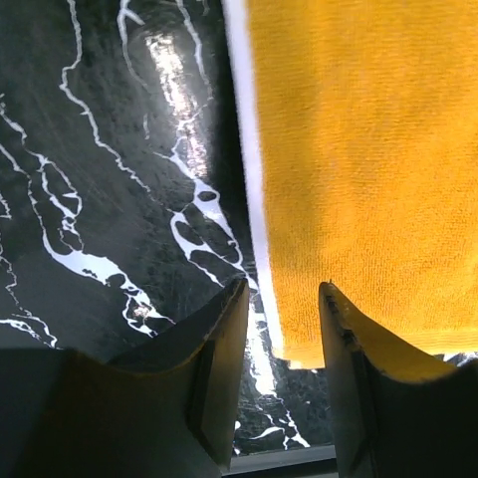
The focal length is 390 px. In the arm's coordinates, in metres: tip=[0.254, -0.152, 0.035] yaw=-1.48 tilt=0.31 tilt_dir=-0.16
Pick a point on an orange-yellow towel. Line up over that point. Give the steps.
Orange-yellow towel: at (424, 134)
Where the gripper would land: (280, 260)
Gap right in the image ~ 0.052 m
Gap up in the image ~ 0.054 m
Image right, in the arm's axes = (cos(yaw), sin(yaw)) = (cos(-1.48), sin(-1.48)) = (0.091, -0.996)
Image up, in the arm's axes = (-sin(yaw), cos(yaw)) = (0.996, 0.091)
Move = gap right * image right + gap up * image up = 0.052 * (0.091, -0.996) + 0.054 * (0.996, 0.091) = (0.059, -0.047) m
New position = tip + move = (0.254, -0.152) + (0.059, -0.047) = (0.313, -0.199) m
Distance to move = sqrt(0.059**2 + (-0.047)**2) = 0.075 m
Lined up before the move (within 0.02 m)? 0.075 >= 0.02, so no
